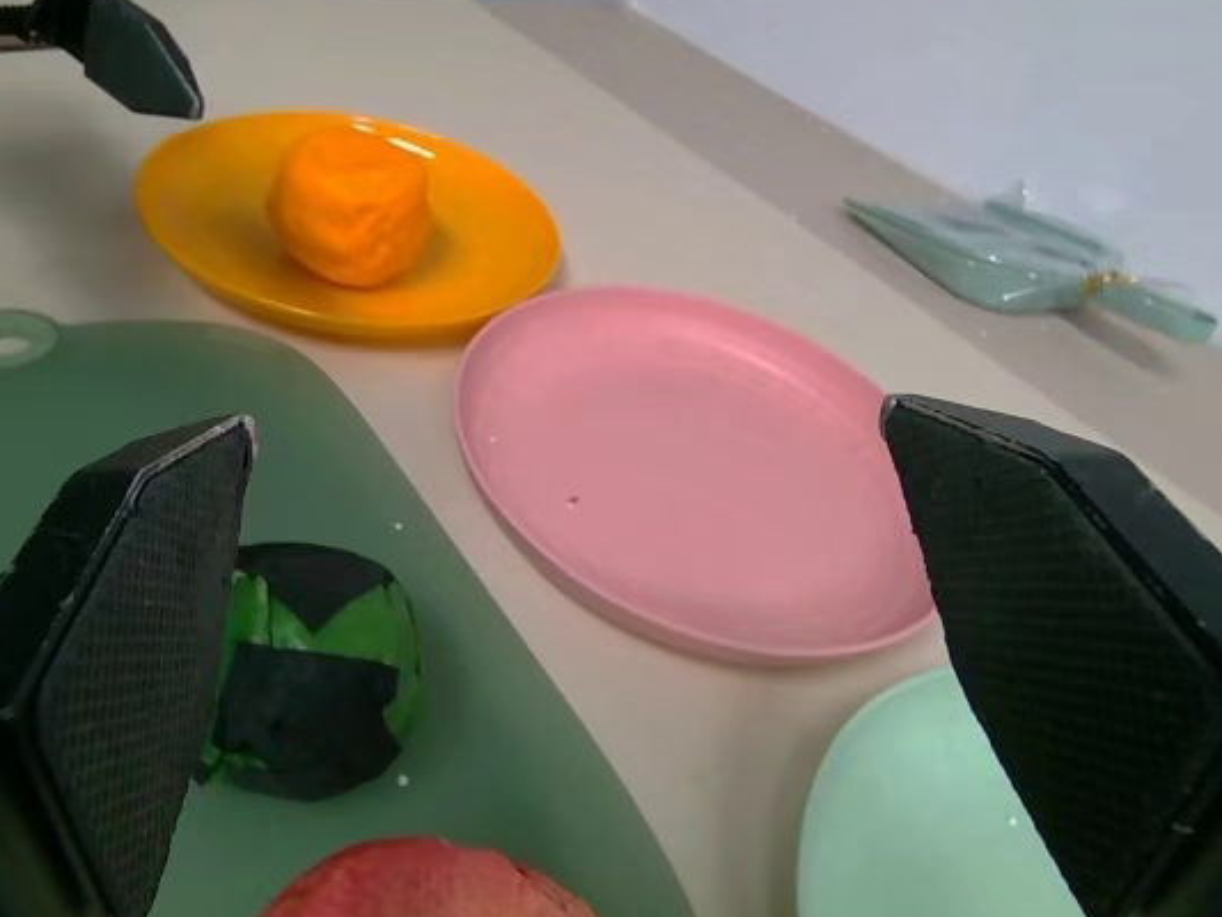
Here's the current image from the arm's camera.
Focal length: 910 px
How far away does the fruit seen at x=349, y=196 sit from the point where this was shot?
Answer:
37 centimetres
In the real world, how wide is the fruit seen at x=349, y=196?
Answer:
7 centimetres
